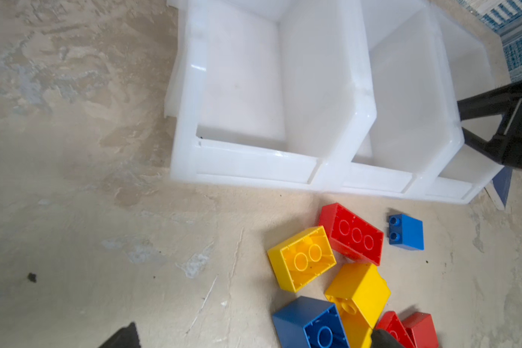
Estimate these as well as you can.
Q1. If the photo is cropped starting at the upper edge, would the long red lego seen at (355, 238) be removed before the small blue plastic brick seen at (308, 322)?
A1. yes

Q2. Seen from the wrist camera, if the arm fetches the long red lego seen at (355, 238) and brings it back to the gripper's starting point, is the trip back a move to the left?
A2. yes

